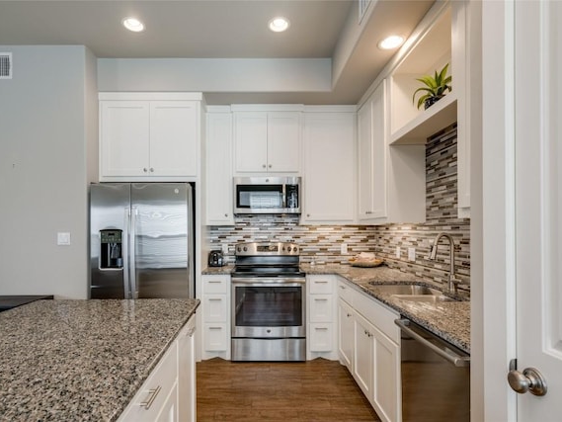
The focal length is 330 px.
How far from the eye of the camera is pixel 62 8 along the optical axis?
7.75ft

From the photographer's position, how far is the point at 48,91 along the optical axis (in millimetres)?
2859

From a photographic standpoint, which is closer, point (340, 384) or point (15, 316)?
point (15, 316)

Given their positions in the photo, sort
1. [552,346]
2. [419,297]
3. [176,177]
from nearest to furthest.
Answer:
[552,346] → [419,297] → [176,177]

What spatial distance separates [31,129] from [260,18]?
85.9 inches

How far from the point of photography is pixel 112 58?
10.2 ft

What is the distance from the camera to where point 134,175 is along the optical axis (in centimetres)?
312

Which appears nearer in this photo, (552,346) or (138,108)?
(552,346)

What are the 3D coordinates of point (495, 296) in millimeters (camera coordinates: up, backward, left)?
(-231, -906, -576)

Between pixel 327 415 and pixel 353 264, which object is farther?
pixel 353 264

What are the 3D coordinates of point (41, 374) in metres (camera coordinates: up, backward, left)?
(-0.44, -0.87, 0.64)

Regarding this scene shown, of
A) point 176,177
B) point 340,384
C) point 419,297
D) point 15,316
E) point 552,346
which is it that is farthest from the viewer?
point 176,177

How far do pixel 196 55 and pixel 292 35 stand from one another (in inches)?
37.7

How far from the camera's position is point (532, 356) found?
81 centimetres

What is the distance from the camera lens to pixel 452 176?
7.32 feet

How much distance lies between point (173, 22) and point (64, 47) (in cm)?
111

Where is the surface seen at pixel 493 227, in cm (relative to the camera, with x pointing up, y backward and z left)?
(-5, -92, -58)

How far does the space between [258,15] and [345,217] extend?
203cm

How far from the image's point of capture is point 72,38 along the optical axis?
2.74 metres

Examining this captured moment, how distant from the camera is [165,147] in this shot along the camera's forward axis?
314cm

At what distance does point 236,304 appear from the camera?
3.09m

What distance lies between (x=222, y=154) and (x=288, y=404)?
235 cm

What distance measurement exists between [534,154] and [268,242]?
9.69ft
